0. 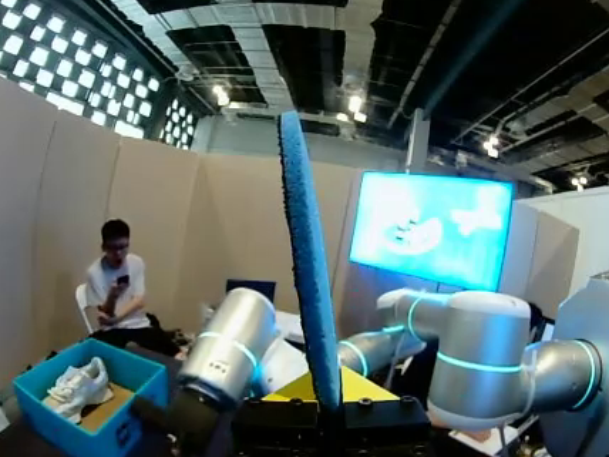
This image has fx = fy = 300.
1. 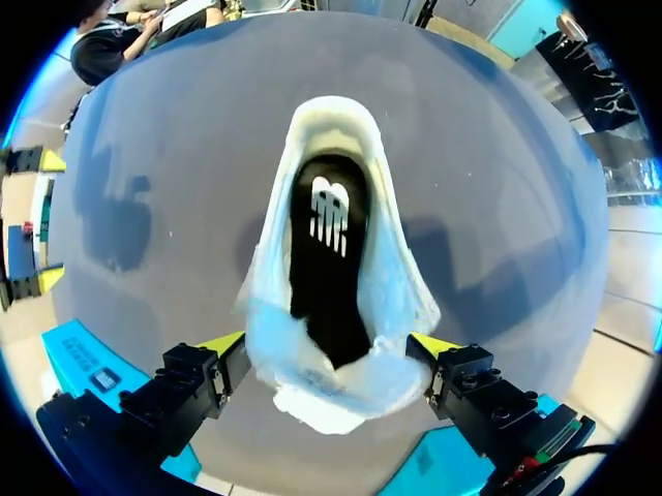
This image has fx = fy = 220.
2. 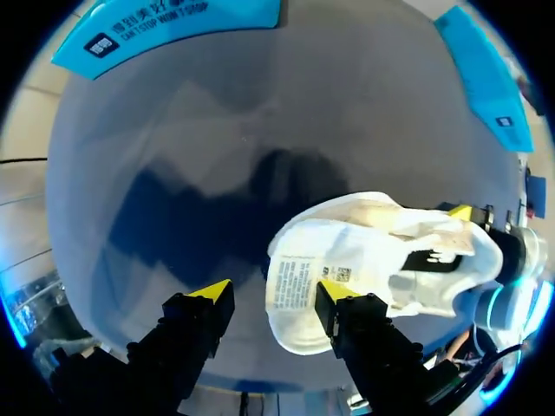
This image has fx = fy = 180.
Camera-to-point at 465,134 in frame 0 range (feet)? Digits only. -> 18.8
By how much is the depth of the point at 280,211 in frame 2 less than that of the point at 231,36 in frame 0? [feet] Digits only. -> 14.5
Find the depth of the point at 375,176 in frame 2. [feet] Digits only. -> 0.6
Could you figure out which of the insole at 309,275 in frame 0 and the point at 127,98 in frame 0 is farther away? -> point at 127,98 in frame 0
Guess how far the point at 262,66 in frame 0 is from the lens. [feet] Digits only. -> 17.0
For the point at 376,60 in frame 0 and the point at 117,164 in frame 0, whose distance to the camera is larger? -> point at 376,60 in frame 0
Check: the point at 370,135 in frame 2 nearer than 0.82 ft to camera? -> yes
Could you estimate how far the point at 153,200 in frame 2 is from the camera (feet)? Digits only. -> 0.6
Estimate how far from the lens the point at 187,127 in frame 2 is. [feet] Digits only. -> 0.6
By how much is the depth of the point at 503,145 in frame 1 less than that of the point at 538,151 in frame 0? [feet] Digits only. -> 15.8
